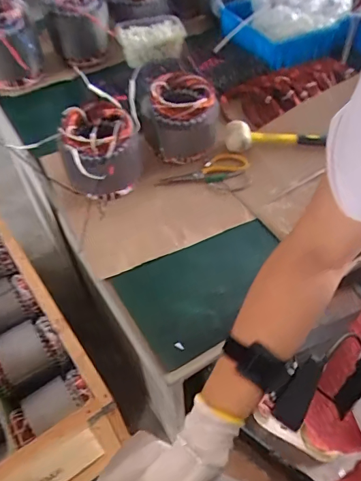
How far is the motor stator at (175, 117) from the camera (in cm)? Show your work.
Opposite edges: (180, 70), (180, 164)
True size ~ 19.3 cm
Size in pixels = 164 - 70 = 94 px
Focal length ~ 430 px
Distance from the camera = focal length * true size / size in pixels = 430 * 19.3 / 94 = 88.3 cm
